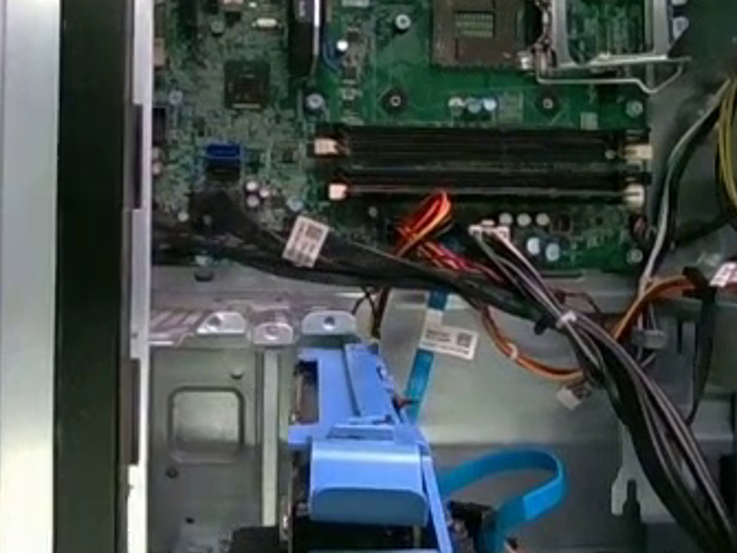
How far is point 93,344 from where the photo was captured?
0.822 feet

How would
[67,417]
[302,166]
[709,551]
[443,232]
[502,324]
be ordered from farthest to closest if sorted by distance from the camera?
[502,324], [302,166], [443,232], [709,551], [67,417]

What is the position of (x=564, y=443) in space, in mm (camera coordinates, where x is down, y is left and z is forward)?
(83, -97, 452)

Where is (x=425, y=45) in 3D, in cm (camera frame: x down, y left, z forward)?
(-11.2, -2.7, 41.9)

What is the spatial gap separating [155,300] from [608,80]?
242mm

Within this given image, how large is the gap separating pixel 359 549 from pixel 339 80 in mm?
314

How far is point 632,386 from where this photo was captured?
13.89 inches

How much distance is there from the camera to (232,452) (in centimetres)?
42.5

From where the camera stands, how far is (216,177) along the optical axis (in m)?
0.40

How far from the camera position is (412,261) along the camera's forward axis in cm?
36.9

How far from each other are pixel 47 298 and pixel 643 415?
272 mm

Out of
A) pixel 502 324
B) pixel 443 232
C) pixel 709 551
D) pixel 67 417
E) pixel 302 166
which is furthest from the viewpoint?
pixel 502 324

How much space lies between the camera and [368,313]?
14.77 inches

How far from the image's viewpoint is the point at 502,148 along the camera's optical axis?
1.375 ft

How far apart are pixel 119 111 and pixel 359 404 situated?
13.3cm

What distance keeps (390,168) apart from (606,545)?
21.9 centimetres

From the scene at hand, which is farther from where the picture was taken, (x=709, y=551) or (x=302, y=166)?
(x=302, y=166)

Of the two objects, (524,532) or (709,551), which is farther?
(524,532)

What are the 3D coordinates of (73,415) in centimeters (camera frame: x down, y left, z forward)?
(4.0, 8.5, 25.0)

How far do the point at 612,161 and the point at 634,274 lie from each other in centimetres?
5.8

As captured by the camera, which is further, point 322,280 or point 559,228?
point 559,228

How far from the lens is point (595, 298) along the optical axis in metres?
0.44

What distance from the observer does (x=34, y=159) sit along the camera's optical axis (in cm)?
41.1
